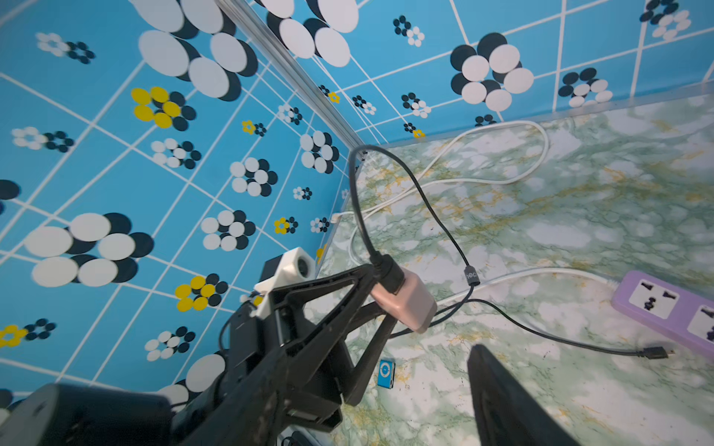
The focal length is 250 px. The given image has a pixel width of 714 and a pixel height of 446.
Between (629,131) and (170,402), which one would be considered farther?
(629,131)

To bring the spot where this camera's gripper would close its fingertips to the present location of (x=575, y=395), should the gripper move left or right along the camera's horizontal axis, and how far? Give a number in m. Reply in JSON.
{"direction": "right", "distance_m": 0.262}

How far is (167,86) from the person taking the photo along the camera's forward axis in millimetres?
516

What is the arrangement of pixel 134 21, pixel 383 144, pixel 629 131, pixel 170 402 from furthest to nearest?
1. pixel 383 144
2. pixel 134 21
3. pixel 629 131
4. pixel 170 402

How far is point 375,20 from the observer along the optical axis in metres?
0.517

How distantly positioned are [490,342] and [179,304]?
24.81 inches

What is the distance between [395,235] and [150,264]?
52.6 cm

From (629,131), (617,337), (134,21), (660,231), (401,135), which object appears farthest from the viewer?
(401,135)

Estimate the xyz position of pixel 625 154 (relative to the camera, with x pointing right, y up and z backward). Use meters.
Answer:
(0.421, 0.099, -0.411)

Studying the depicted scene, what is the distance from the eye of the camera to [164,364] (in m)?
0.531

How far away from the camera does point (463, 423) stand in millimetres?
371

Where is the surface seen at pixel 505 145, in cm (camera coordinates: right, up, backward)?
(29.6, 14.9, -54.9)

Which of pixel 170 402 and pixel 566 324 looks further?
pixel 566 324

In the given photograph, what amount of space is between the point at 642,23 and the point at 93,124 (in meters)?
0.923

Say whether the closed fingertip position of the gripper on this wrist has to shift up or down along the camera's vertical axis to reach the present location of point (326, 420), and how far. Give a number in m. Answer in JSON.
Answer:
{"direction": "down", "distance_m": 0.078}

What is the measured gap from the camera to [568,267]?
15.17 inches

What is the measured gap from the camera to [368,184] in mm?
768

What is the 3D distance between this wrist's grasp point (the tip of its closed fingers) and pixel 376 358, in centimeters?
10.6

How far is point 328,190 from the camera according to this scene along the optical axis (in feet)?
2.724

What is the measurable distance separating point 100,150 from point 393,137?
2.188ft

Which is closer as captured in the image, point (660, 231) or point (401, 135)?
point (660, 231)

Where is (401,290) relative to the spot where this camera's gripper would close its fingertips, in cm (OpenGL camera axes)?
(1.8, 0.8, -6.1)

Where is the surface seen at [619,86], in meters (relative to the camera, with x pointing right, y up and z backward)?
(0.459, 0.227, -0.458)

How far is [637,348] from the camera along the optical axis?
1.008 feet

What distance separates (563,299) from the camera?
371mm

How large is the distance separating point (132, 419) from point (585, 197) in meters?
0.579

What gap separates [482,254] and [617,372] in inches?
8.73
